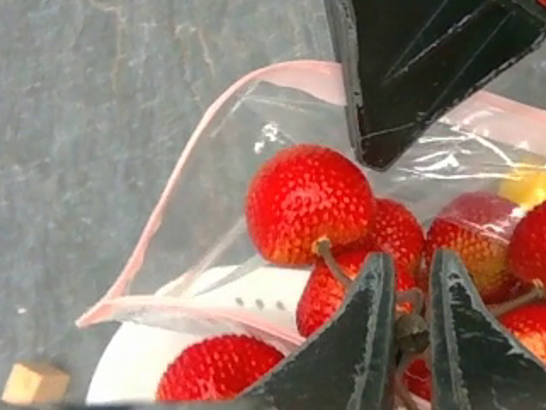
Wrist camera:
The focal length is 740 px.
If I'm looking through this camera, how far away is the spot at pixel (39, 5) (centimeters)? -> About 73.7 centimeters
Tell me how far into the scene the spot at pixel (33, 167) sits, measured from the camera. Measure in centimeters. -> About 69.5 centimeters
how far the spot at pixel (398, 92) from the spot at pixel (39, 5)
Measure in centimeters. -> About 59.0 centimeters
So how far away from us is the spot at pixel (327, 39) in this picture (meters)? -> About 0.553 meters
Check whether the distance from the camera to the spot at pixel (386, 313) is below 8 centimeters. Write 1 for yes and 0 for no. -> 0
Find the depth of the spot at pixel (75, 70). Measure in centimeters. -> About 69.3 centimeters
